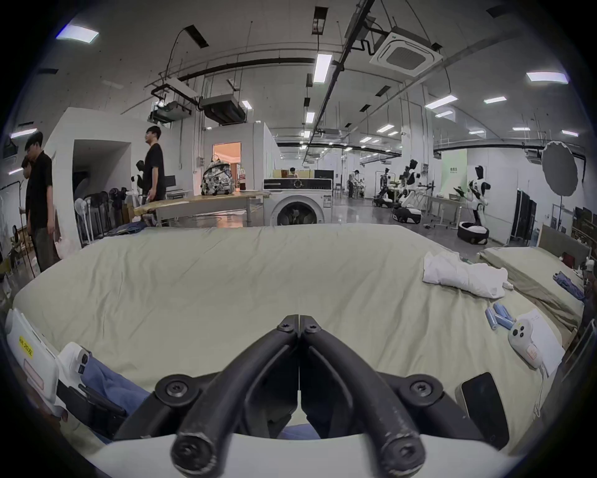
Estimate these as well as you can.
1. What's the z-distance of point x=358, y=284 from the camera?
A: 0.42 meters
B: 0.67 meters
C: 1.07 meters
A
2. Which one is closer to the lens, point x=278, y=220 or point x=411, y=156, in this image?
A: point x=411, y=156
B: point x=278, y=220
B
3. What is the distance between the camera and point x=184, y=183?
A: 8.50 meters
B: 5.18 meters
B
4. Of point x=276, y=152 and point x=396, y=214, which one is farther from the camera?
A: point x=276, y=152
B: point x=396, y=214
A
